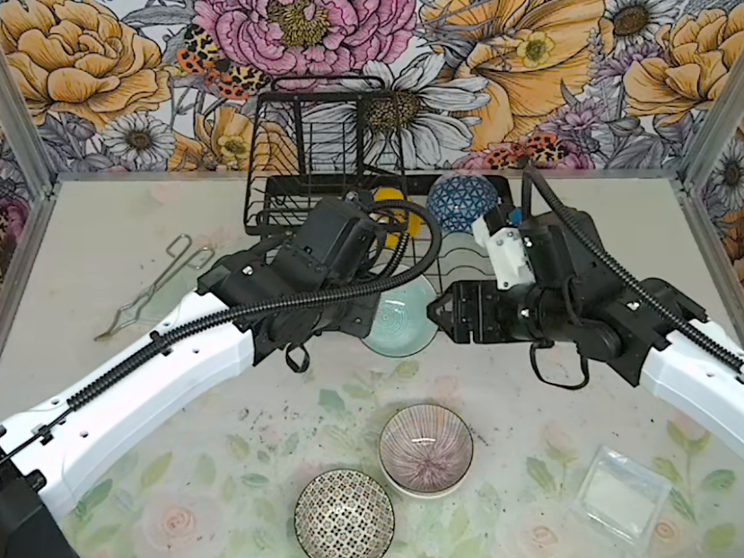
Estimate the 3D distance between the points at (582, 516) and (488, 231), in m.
0.399
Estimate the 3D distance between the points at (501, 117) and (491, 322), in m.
0.584
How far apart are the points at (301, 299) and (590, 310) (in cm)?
24.6
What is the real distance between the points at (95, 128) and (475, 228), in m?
0.754
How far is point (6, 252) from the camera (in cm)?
116.8
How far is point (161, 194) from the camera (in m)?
1.233
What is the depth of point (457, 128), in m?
1.208
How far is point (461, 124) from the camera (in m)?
1.198
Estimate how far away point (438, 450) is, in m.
0.875
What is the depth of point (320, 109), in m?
1.165
